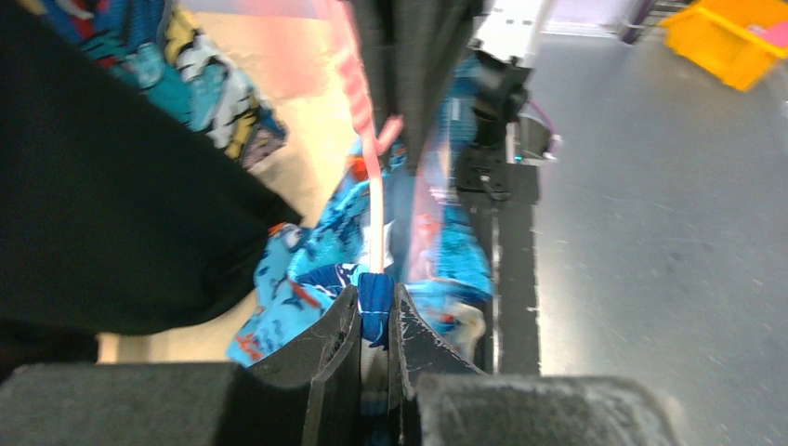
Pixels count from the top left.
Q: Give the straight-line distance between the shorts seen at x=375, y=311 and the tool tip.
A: The fingertips are 1.2 inches from the shorts seen at x=375, y=311.
